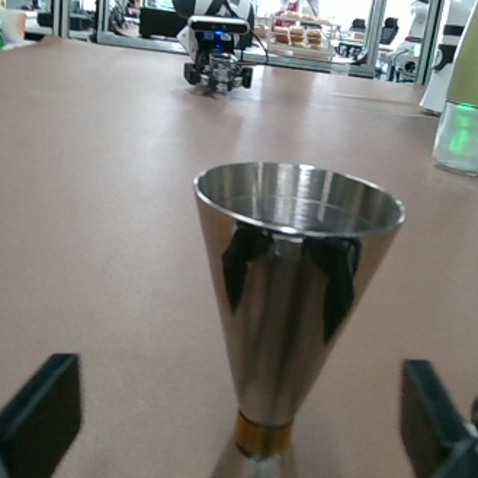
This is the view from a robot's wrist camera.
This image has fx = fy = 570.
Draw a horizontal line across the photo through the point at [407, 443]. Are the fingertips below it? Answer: No.
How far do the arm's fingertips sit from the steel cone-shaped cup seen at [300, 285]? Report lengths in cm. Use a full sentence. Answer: The gap from the gripper tips to the steel cone-shaped cup seen at [300, 285] is around 3.5 cm.
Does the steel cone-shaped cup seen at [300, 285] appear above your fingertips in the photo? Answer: Yes.
